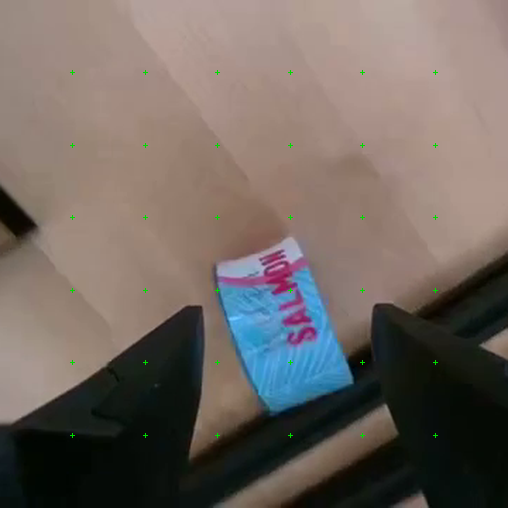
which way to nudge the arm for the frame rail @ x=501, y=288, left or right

right

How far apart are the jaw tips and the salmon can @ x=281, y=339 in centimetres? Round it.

approx. 6 cm

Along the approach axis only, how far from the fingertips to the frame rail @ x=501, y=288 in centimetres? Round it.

approx. 8 cm

